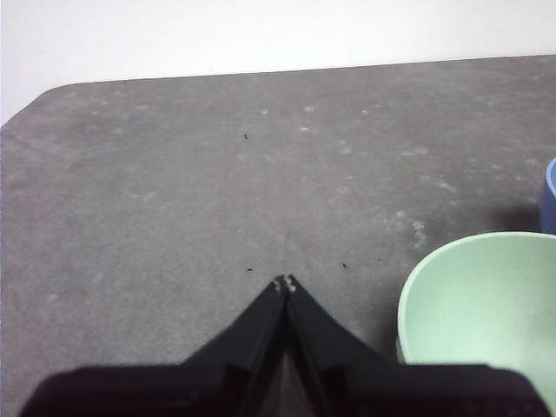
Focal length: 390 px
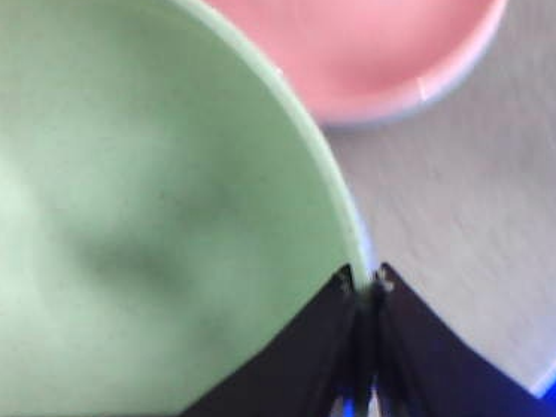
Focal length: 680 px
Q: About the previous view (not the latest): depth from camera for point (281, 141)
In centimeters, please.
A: Depth: 50.0 cm.
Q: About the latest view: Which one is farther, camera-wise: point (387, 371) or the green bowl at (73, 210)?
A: The green bowl at (73, 210) is deeper.
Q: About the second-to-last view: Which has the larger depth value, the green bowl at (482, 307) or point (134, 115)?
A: Point (134, 115) is the more distant one.
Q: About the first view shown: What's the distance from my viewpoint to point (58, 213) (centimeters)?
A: It's 38.4 cm away.
